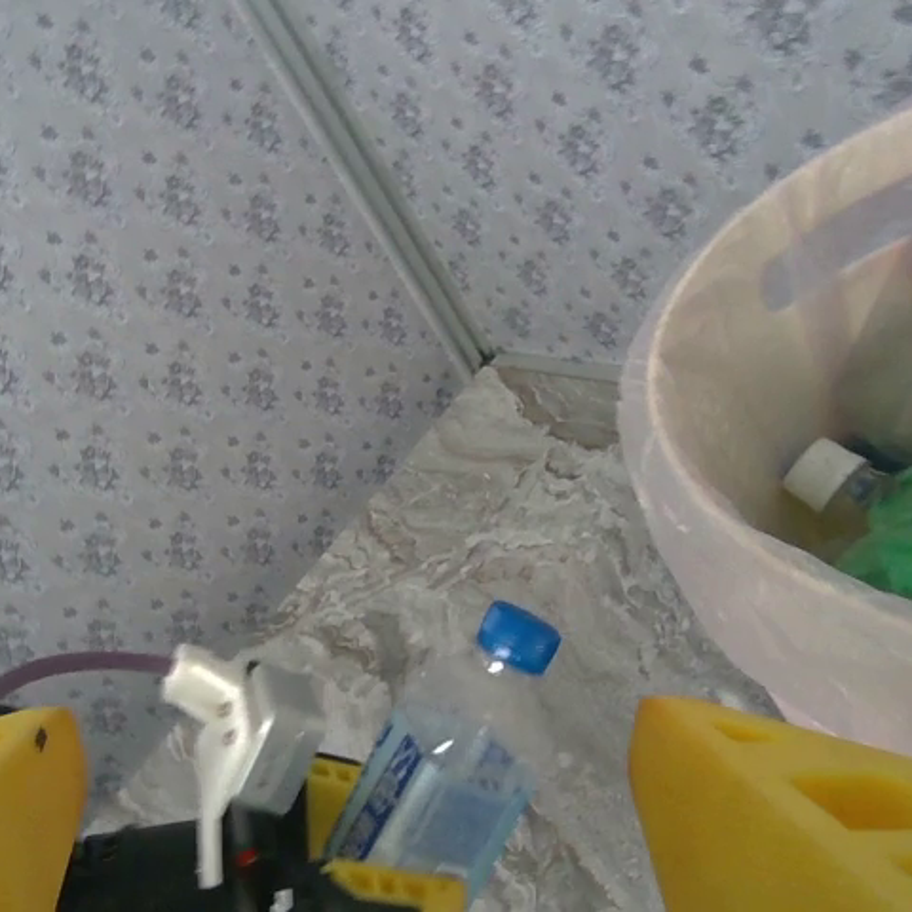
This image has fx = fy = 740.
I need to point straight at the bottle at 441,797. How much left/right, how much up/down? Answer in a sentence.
Centering the claw on the bottle at 441,797 means moving it 36 mm right and 174 mm down.
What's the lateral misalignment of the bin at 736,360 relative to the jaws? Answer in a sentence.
The arm's lateral step to align the jaws with the bin is 168 mm right.
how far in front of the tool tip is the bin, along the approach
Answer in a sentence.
In the pointing direction, the distance still to close between the jaws and the bin is 238 mm.
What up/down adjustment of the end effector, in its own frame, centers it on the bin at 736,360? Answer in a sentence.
The gripper's vertical error to the bin at 736,360, expressed in its own frame, is 27 mm down.
